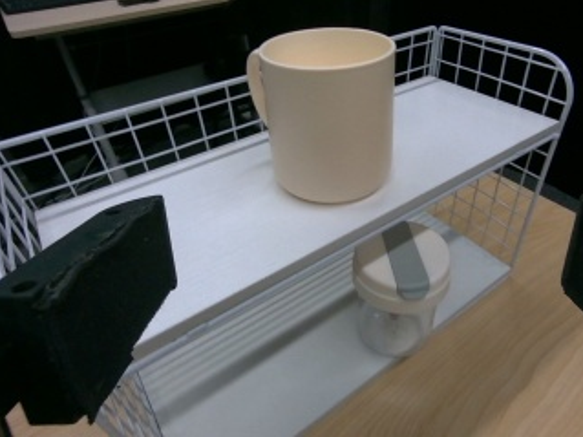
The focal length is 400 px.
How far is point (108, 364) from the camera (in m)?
0.066
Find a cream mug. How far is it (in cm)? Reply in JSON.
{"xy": [318, 70], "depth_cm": 20.9}
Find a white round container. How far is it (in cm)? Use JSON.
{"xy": [402, 258], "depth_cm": 31.3}
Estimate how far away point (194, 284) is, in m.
0.206
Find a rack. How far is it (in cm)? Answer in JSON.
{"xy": [249, 346], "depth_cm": 38.5}
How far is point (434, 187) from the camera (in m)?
0.272
